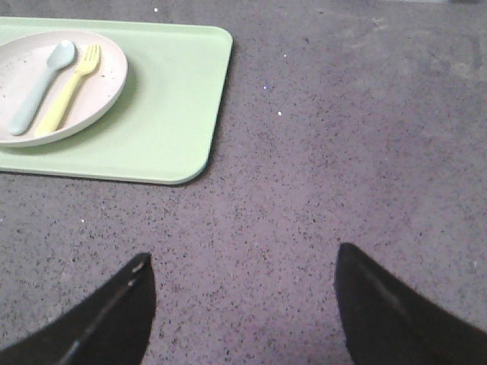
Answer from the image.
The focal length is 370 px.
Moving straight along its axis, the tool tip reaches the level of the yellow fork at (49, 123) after 305mm.
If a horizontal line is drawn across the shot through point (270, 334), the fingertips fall above it.
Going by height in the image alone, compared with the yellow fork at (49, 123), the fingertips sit lower.
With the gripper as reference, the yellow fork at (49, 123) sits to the left.
